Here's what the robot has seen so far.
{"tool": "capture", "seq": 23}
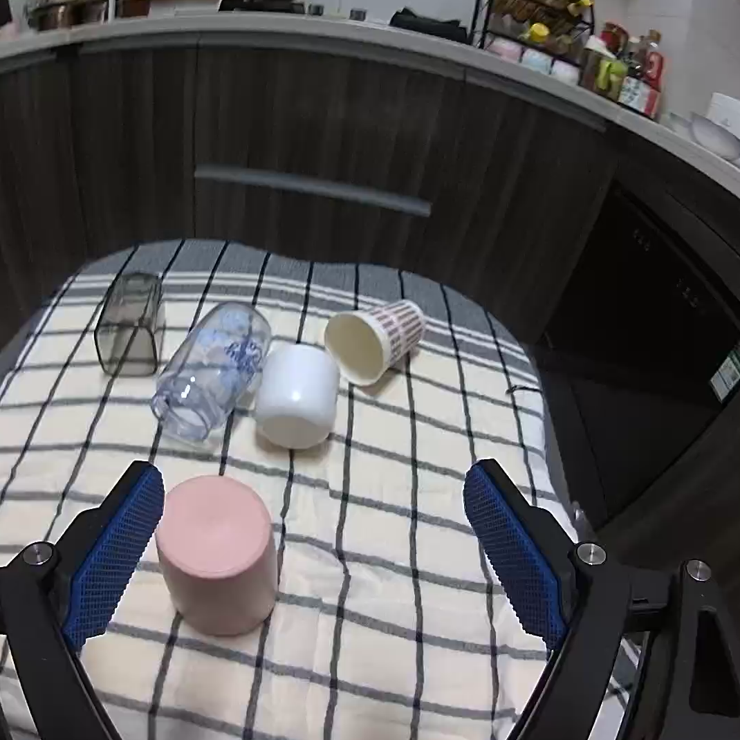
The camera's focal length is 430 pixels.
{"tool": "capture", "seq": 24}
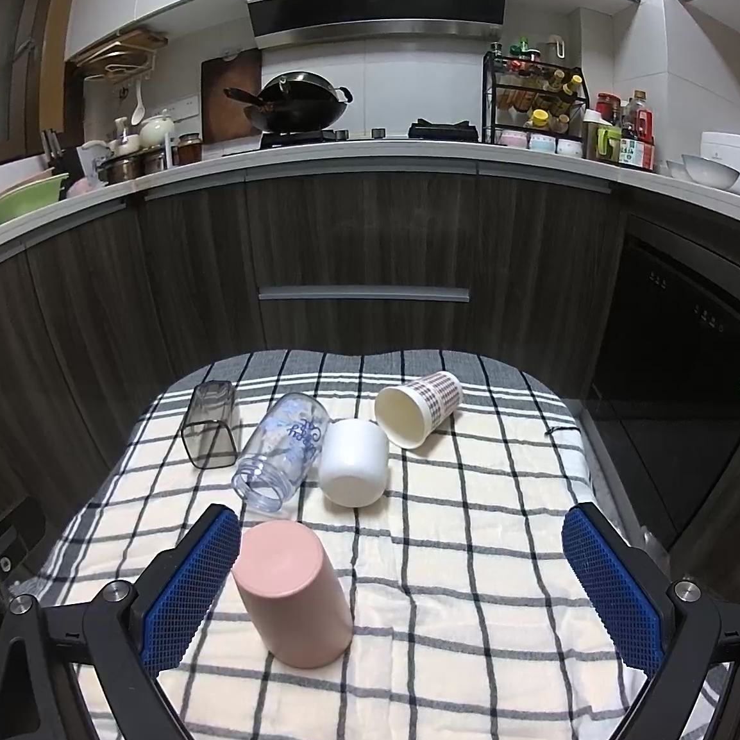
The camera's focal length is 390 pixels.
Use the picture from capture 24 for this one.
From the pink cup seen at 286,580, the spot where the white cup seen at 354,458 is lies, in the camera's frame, 2.2 cm right, 4.6 cm up and 15.4 cm forward.
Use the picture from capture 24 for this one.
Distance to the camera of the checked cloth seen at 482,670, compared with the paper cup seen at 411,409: closer.
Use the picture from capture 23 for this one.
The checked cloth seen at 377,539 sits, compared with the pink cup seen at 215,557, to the right in the photo.
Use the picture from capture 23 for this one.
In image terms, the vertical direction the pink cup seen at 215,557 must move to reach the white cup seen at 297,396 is up.
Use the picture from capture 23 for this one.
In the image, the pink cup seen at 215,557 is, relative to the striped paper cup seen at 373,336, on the left.
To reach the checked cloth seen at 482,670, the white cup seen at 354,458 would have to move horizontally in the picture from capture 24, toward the right.
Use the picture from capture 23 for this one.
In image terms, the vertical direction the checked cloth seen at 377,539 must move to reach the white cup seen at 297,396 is up.
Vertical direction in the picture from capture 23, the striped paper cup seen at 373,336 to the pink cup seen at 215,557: down.
